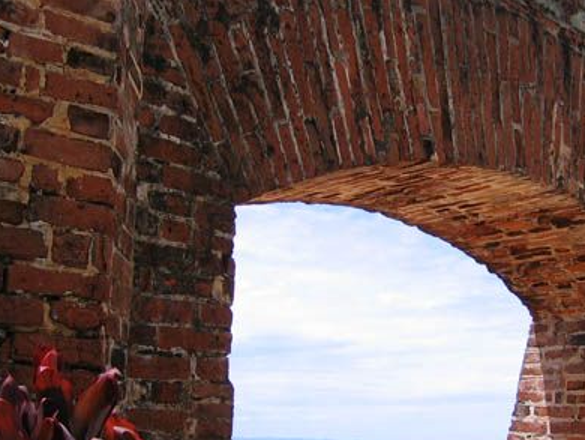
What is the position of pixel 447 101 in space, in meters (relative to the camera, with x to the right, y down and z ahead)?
(0.72, -0.55, 4.79)

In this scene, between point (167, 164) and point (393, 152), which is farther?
point (393, 152)

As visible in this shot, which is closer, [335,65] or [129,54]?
[129,54]

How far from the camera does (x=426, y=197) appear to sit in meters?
5.43

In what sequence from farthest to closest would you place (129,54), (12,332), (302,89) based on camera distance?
(302,89) → (129,54) → (12,332)

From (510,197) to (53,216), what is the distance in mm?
3025

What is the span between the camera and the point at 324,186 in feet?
16.0

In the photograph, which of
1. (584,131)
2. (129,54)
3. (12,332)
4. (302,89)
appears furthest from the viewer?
(584,131)

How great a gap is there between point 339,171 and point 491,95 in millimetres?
1069

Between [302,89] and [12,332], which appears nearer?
[12,332]

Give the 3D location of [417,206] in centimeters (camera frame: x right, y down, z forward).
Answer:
(68, -7, 560)

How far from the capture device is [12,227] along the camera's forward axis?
2.96 meters

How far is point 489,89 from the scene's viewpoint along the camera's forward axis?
5.01 meters

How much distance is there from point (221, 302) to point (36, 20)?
123 cm

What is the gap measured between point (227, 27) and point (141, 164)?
0.70 m

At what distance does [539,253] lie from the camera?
20.4ft

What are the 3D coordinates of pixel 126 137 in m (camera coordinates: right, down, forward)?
(-0.54, -0.27, 3.45)

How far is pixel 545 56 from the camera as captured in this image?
5.36 m

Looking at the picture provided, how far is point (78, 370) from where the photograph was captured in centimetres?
299

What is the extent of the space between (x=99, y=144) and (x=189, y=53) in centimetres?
85

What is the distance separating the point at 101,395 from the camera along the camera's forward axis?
2.60 meters

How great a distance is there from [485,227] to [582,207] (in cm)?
64

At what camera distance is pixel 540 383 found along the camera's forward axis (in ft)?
22.2
